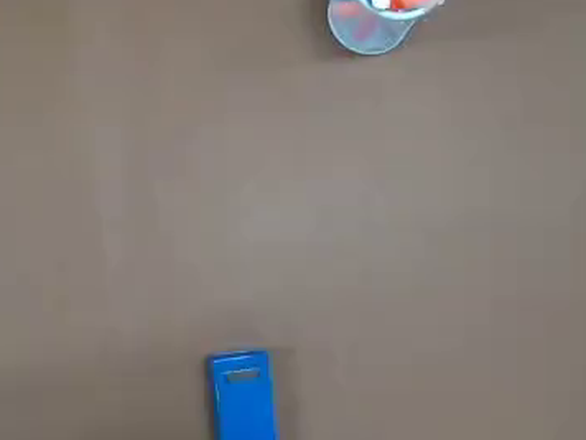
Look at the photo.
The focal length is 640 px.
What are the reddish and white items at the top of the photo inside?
A clear, cup-like container
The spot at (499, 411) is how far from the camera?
622 mm.
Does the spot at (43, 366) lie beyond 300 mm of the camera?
Yep.
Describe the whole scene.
A mostly bare brownish-grey surface fills the photo. A clear, cup-like container with reddish and white things in it is partly cut off at the top edge. A blue rectangular object with a small slot-like mark near its end is partly cut off at the bottom edge.
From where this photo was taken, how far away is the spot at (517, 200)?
643 mm.
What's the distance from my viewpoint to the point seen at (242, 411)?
563 mm.
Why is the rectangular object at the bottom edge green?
It isn't green; it is blue.
